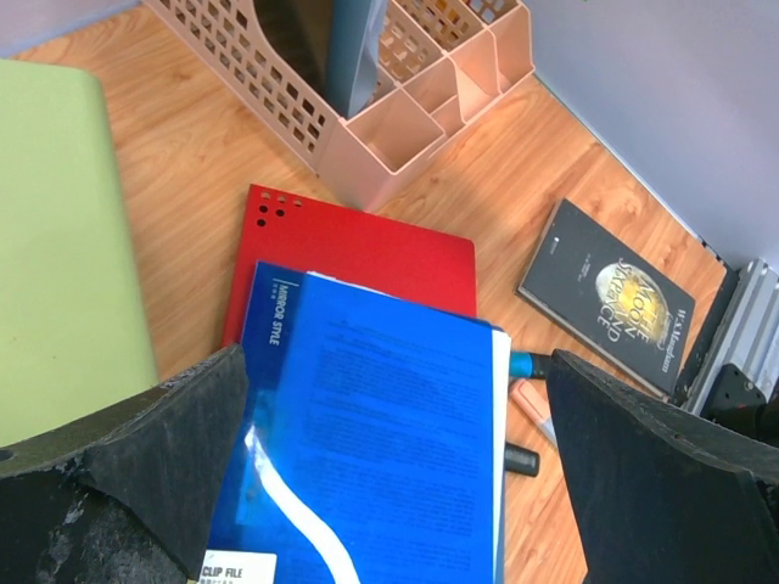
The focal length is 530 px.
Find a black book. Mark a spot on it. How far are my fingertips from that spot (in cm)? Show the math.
Where the fingertips would meet: at (396, 358), depth ≈ 14.9 cm
Black book: at (590, 282), depth ≈ 60.2 cm
Ahead = object depth - fingertip depth = 60.2 - 14.9 = 45.3 cm
Right of the fingertips ≈ 21.8 cm
Down from the fingertips ≈ -3.4 cm
Total distance = sqrt(ahead^2 + right^2 + down^2) = sqrt(45.3^2 + 21.8^2 + (-3.4)^2) = 50.4 cm
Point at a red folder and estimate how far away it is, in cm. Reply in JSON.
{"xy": [303, 234], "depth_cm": 48.5}
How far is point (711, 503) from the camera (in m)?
0.07
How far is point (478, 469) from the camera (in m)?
0.46
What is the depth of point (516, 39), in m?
0.64
